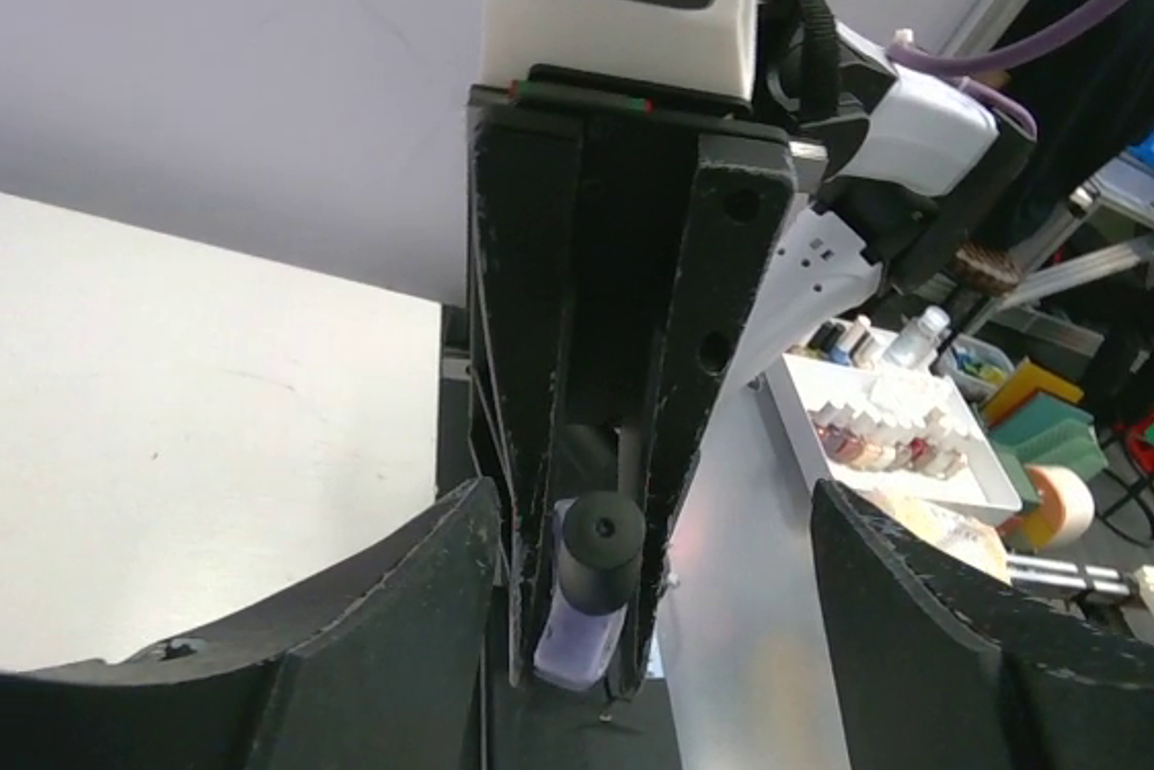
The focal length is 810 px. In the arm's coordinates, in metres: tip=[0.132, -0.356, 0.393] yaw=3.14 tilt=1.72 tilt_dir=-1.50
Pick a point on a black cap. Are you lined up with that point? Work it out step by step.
Black cap: pixel (600, 555)
Spot straight below the gripper: (641, 511)
Offset right in the picture ≈ -0.006 m
Offset up in the picture ≈ -0.010 m
Picture right, in the arm's axes = (cos(yaw), sin(yaw)) = (cos(3.14), sin(3.14)) = (-1.000, 0.002)
Picture up, in the arm's axes = (-sin(yaw), cos(yaw)) = (-0.002, -1.000)
Move = offset right × picture right + offset up × picture up = -0.006 × (-1.000, 0.002) + (-0.010) × (-0.002, -1.000) = (0.006, 0.010) m
Target = tip + move = (0.132, -0.356) + (0.006, 0.010) = (0.138, -0.346) m
Distance to move = √(0.006² + 0.010²) = 0.012 m
Lined up (within 0.02 m)? 0.012 < 0.02, so yes
